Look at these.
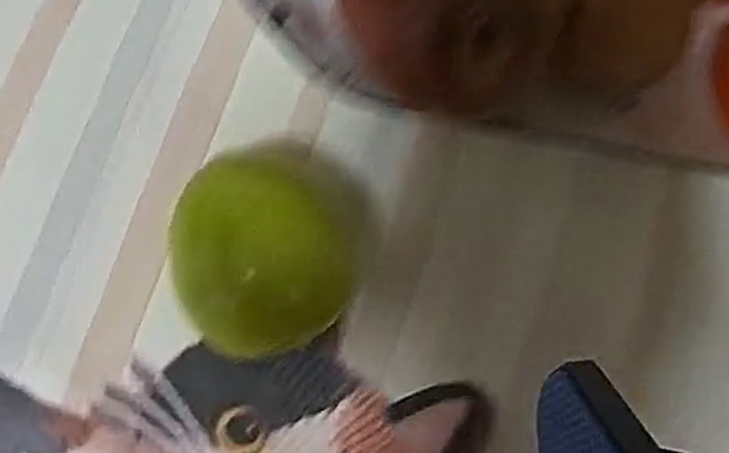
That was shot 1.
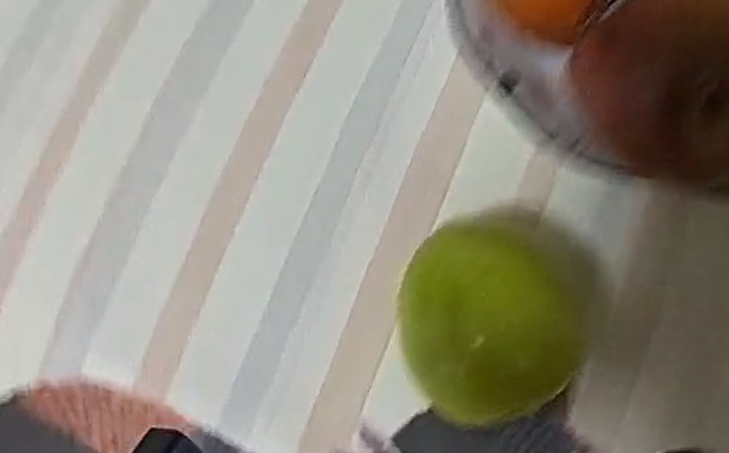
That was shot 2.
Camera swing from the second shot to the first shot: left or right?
Right.
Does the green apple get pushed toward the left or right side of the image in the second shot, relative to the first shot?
Right.
